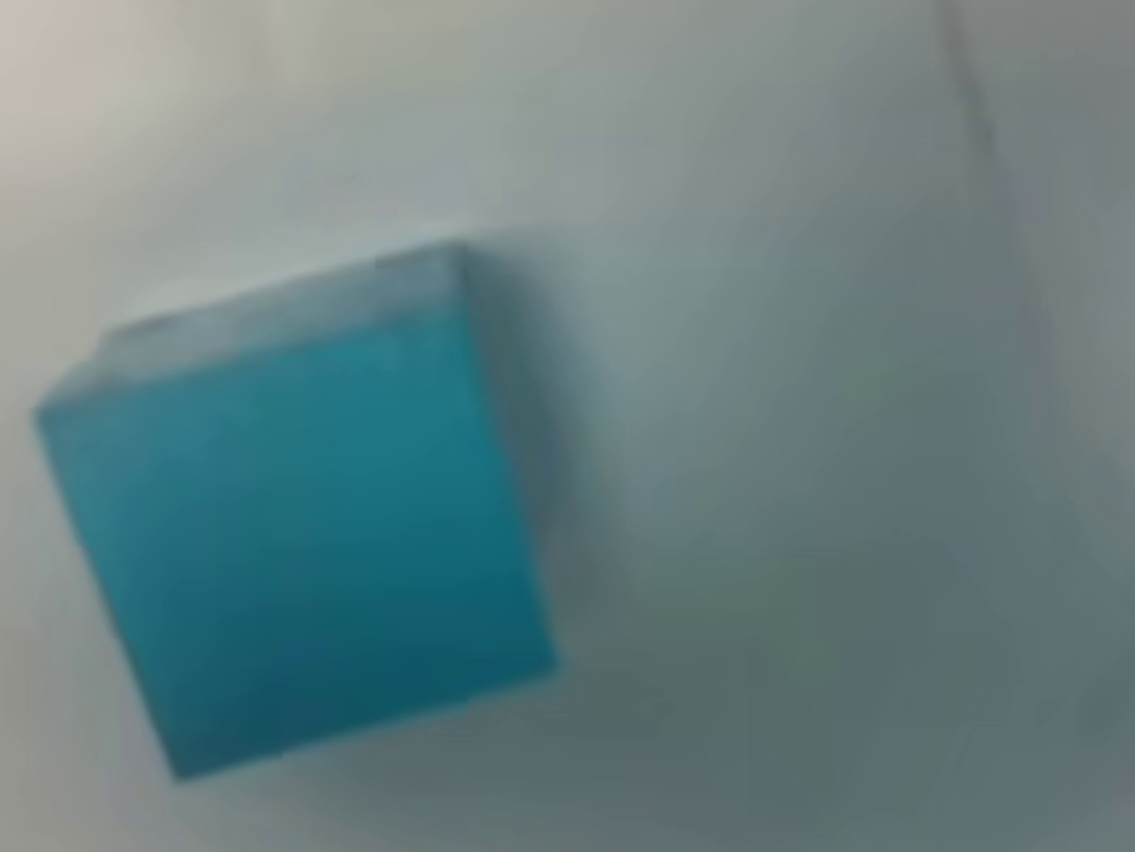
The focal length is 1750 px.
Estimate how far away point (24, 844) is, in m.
0.198
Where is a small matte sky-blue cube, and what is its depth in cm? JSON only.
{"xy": [284, 475], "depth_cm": 16.3}
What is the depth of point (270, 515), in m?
0.164
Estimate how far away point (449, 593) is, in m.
0.169
